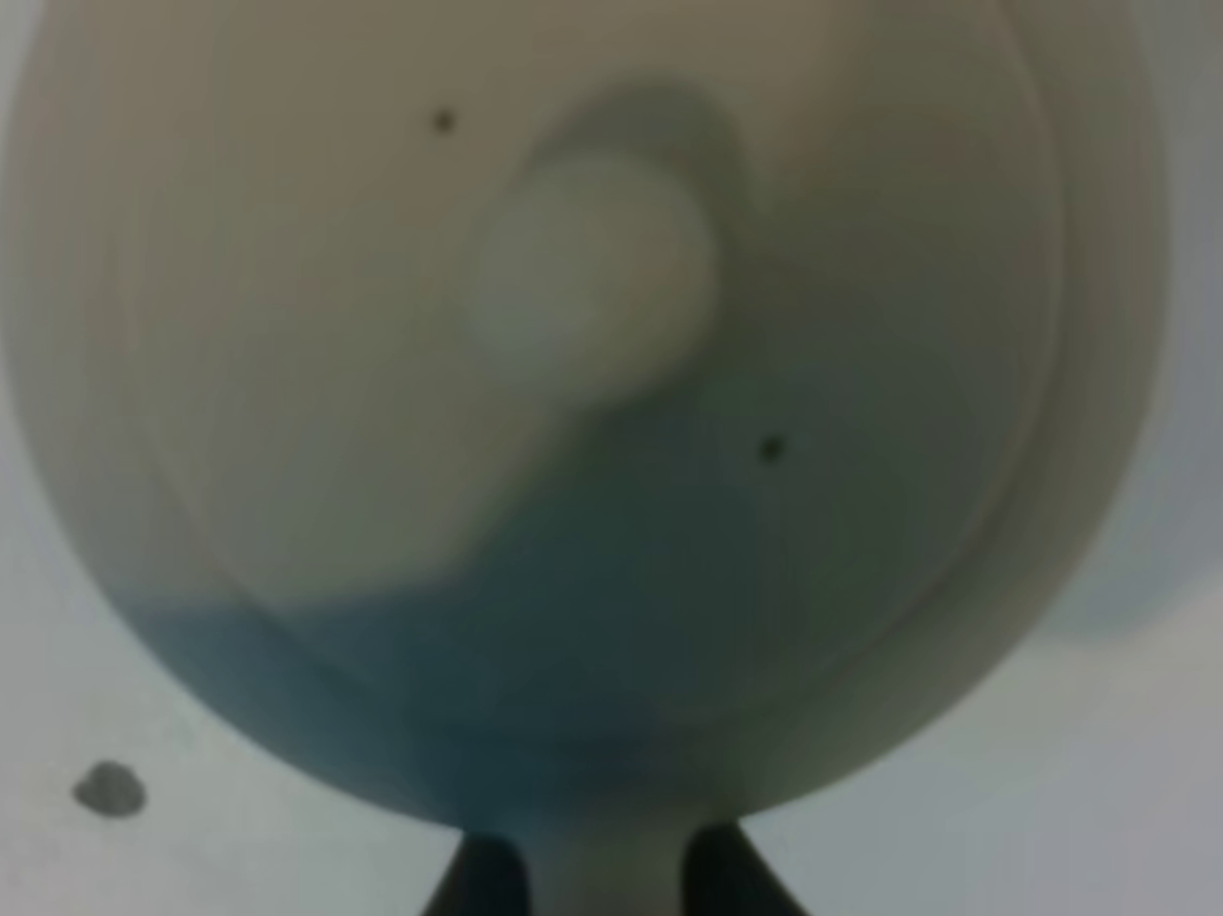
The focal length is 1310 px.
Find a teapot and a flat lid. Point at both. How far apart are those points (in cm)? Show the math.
Teapot: at (576, 390), depth ≈ 14.4 cm
Flat lid: at (317, 258), depth ≈ 14.0 cm
Offset across the image ≈ 3.1 cm
Depth offset = 14.4 − 14.0 = 0.4 cm
Distance = √(offset across the image² + depth offset²) = √(3.1² + 0.4²) = 3.1 cm
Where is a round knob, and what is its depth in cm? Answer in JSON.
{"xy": [594, 280], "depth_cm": 14.0}
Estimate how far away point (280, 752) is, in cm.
16.3
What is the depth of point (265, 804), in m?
0.167
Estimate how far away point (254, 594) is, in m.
0.153
